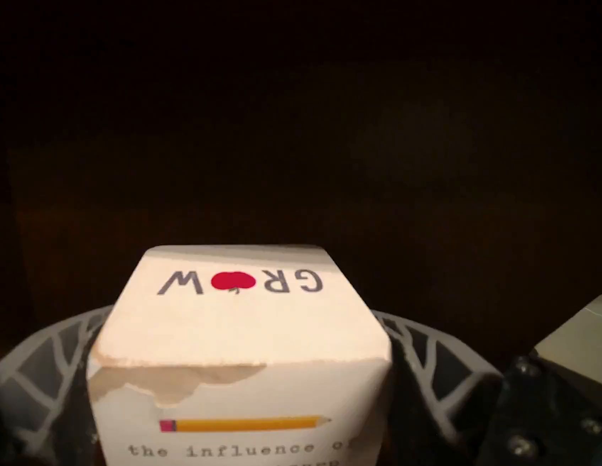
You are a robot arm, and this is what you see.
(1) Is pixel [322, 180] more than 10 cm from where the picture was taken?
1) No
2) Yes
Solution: 2
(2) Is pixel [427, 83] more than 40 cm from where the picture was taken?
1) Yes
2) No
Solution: 2
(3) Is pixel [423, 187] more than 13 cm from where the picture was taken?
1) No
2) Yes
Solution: 2
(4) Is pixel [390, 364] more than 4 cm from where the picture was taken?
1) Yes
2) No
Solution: 1
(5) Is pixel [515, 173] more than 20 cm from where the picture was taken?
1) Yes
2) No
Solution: 1
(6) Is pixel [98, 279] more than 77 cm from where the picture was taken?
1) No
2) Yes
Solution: 1
